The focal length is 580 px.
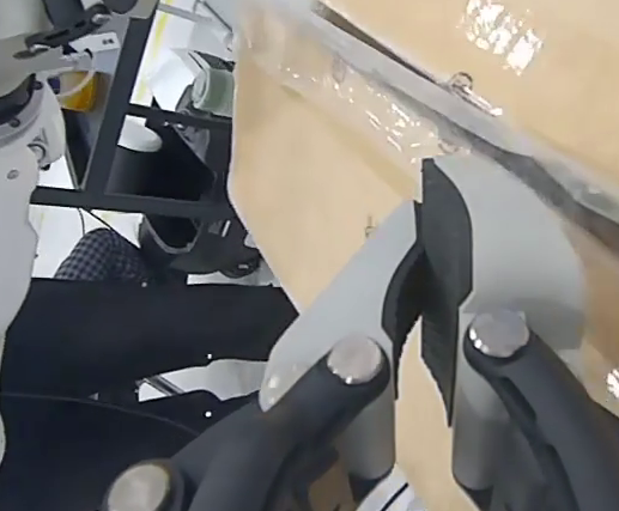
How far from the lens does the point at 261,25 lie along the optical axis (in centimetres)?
26.7

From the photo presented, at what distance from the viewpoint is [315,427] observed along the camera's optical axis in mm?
77

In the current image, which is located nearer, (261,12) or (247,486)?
(247,486)

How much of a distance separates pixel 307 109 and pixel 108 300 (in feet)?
2.438

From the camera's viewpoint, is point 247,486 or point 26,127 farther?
point 26,127

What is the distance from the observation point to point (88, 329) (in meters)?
0.884

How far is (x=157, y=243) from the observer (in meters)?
1.454

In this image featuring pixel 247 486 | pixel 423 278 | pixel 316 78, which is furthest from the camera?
pixel 316 78

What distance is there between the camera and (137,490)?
75mm

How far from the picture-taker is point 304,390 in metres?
0.081

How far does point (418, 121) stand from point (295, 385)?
0.376 ft

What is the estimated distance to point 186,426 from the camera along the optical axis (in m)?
0.907

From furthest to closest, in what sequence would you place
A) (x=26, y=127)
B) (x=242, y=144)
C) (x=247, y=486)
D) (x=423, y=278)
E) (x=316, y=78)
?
(x=26, y=127) > (x=242, y=144) > (x=316, y=78) > (x=423, y=278) > (x=247, y=486)

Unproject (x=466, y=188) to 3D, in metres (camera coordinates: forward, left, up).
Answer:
(0.097, -0.026, 0.010)

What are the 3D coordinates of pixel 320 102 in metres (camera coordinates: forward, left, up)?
(0.234, -0.002, 0.059)

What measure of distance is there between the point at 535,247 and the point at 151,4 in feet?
0.733

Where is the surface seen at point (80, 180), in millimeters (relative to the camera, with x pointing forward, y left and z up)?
(801, 286, 93)

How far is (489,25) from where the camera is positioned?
5.86 inches

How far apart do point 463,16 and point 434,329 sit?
0.097 metres

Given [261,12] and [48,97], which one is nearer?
[261,12]

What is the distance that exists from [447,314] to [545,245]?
2.3 cm

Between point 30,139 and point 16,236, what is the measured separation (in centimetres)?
7.1

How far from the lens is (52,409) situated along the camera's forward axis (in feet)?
2.699
